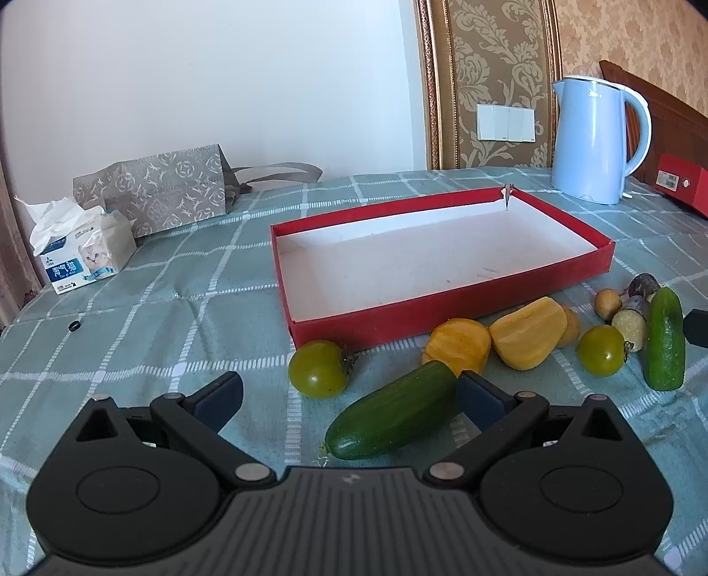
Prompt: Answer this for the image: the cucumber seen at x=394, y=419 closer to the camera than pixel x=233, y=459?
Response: No

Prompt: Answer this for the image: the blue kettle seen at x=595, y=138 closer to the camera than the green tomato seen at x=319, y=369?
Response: No

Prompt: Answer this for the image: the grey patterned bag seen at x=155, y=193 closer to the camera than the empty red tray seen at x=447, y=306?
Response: No

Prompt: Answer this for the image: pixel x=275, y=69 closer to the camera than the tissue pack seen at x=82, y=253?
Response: No

